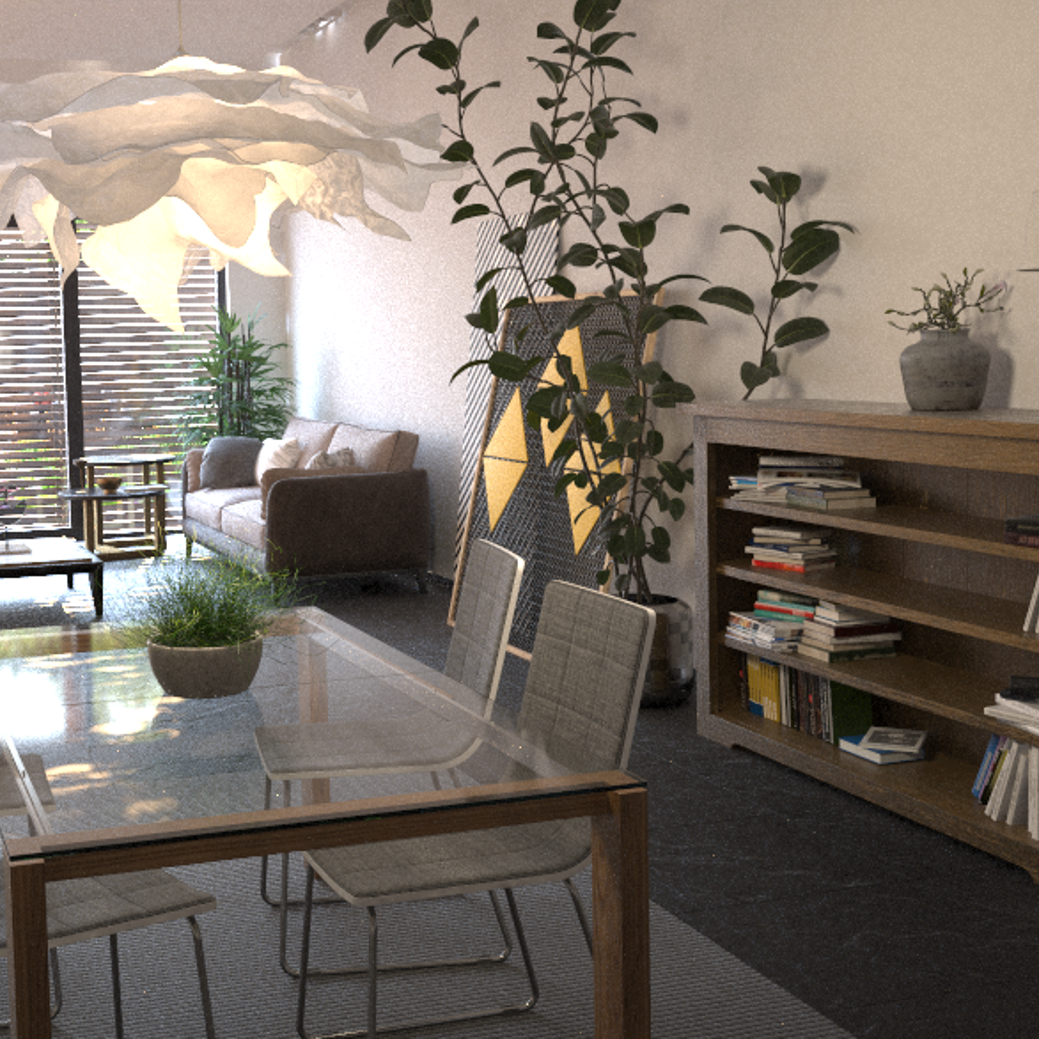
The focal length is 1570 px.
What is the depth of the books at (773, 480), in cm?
530.5
